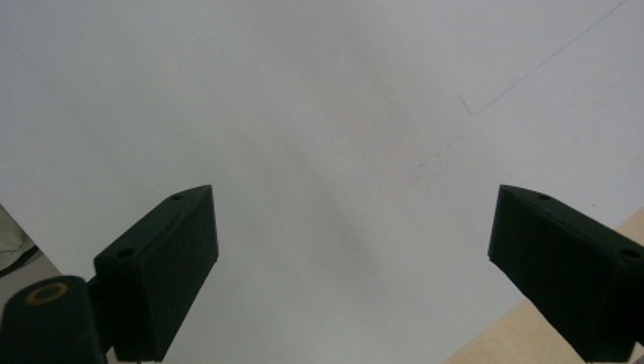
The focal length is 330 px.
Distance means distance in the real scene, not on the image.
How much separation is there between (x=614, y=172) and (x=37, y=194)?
0.356 meters

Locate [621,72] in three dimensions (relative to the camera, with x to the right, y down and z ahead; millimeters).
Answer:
(196, -72, 213)

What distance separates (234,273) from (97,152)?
104 millimetres

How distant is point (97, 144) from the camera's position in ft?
0.604

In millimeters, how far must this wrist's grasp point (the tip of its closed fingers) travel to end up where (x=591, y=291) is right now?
67

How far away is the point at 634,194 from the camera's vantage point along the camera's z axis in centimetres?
22.2

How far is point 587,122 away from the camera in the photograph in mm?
213

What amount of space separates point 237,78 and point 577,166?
0.224 m

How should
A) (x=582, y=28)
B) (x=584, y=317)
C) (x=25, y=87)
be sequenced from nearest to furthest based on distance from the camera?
(x=584, y=317)
(x=25, y=87)
(x=582, y=28)

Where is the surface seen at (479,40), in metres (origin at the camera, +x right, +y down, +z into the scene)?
(0.098, -0.089, 0.203)

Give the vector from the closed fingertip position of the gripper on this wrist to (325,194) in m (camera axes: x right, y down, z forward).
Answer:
(-0.006, -0.001, 0.088)

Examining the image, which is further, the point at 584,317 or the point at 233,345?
the point at 233,345

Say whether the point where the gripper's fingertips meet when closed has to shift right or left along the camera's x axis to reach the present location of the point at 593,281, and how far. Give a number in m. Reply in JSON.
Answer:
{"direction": "right", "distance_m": 0.045}

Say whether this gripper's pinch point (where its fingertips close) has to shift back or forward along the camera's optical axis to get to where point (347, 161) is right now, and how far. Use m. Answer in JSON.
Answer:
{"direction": "forward", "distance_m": 0.088}

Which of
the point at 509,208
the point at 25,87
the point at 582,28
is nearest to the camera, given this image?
the point at 509,208

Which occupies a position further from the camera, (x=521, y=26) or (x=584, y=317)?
(x=521, y=26)

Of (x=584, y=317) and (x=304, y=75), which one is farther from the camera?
(x=304, y=75)

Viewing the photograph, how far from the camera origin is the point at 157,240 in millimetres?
65

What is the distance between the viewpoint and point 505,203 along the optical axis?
90mm

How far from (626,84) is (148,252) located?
0.288 meters

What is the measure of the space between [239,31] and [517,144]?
0.185 metres

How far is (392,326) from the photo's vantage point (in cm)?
21.0

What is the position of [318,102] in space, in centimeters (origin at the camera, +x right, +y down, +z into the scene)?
(-0.1, -4.8, 19.6)

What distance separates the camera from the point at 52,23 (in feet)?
0.580

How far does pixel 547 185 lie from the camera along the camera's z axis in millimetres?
214

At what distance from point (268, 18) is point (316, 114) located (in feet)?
0.201

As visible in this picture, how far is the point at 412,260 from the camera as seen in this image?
0.686 ft
